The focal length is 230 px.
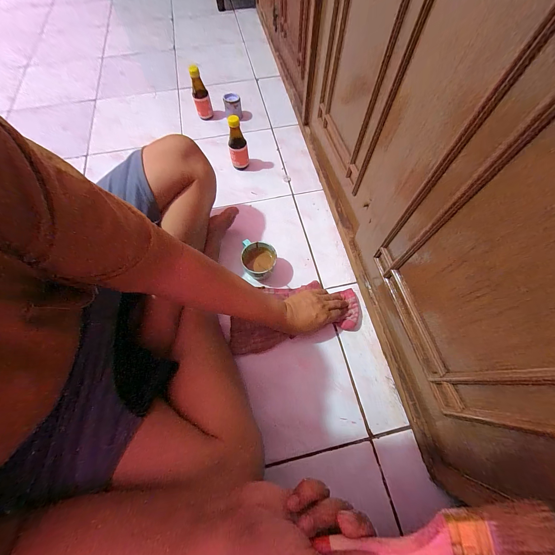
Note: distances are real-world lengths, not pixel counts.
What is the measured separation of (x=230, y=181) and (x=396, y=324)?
603 mm

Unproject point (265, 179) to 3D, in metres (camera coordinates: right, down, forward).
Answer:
(-0.037, -0.301, 0.721)

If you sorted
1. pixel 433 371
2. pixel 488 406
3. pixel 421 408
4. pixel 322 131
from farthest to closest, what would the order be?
1. pixel 322 131
2. pixel 421 408
3. pixel 433 371
4. pixel 488 406

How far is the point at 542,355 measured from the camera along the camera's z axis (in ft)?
0.702

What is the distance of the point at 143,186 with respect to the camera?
421mm

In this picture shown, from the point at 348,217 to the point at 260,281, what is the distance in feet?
0.891

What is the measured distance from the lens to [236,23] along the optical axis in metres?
1.158

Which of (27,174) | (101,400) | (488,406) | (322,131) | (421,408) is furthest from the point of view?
(322,131)

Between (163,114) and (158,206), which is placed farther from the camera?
(163,114)

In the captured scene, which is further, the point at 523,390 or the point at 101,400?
the point at 101,400

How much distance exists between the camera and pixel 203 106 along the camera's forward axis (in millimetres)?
852

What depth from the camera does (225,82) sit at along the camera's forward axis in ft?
3.358

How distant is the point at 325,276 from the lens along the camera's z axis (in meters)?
0.566

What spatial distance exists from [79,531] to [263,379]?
30.5 cm

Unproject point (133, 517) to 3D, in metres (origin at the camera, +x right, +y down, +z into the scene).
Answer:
(-0.142, 0.236, 0.231)

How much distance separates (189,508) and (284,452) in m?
0.239

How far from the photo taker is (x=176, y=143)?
44.8 centimetres

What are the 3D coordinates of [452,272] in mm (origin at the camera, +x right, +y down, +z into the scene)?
(220, -6, 295)

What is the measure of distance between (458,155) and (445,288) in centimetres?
15.9

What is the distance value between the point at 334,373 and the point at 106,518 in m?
0.379

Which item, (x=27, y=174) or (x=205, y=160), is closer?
(x=27, y=174)

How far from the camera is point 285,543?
0.568 feet

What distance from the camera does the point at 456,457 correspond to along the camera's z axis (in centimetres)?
37.4
